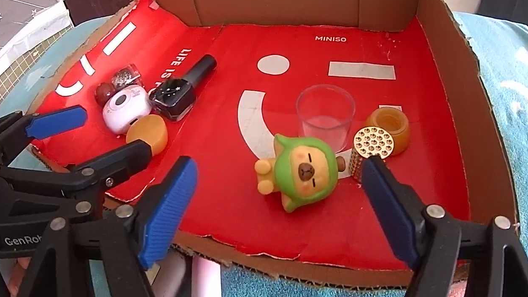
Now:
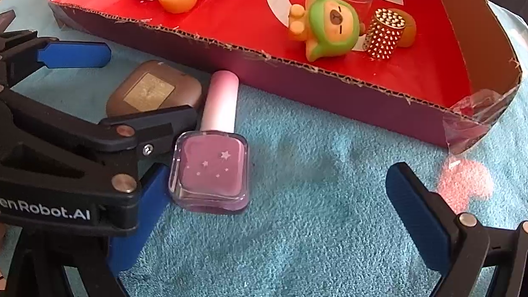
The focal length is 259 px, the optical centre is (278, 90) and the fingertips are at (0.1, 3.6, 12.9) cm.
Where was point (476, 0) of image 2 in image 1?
[472, 91]
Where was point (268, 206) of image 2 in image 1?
out of view
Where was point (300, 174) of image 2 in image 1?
out of view
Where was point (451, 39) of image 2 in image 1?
[450, 129]
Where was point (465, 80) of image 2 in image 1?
[465, 200]
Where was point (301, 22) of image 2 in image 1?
[269, 180]
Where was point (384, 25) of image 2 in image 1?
[365, 157]
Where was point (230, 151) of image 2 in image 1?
out of view
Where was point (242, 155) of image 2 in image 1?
out of view
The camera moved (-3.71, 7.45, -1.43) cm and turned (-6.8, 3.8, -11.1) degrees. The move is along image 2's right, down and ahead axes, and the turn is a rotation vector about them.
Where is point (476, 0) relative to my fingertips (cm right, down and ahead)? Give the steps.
Match in image 1: (472, 91)
Lens distortion: too large to triangulate
Depth ≈ 13.4 cm
Right of the camera ≈ 13.9 cm
Down from the camera ≈ -6.3 cm
From the fingertips = (right, down, depth) - fingertips = (13.9, -6.3, 13.4) - (0.1, 3.6, 12.9) = (13.8, -9.9, 0.5) cm
Is that point where the fingertips would close? no
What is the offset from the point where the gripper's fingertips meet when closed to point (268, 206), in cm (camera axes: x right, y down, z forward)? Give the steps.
Match in image 1: out of view, so can't triangulate
Depth ≈ 11.3 cm
Right of the camera ≈ -0.5 cm
Down from the camera ≈ 5.4 cm
From the fingertips = (right, down, depth) - fingertips = (-0.5, 5.4, 11.3) - (0.1, 3.6, 12.9) = (-0.6, 1.8, -1.6) cm
Is that point where the fingertips would close? maybe
